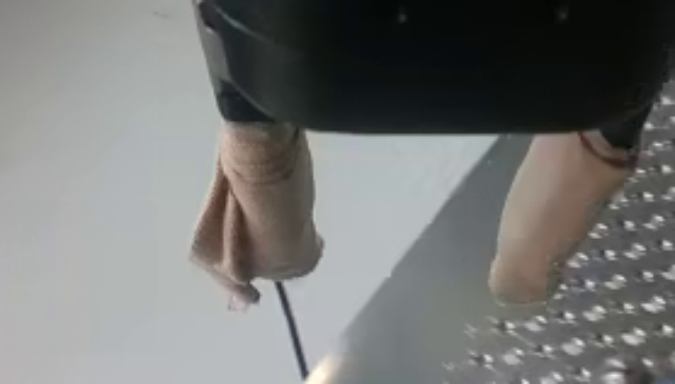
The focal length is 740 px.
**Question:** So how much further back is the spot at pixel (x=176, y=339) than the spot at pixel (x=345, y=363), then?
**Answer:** 764 mm

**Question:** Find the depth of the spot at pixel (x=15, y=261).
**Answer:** 1199 mm

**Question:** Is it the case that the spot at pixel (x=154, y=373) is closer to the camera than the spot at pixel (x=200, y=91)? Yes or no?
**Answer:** yes

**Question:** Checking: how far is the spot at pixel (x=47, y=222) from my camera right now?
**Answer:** 1231 mm

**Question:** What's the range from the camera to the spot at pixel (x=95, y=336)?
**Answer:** 1128 mm

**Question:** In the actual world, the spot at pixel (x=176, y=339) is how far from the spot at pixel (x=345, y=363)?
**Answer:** 814 mm

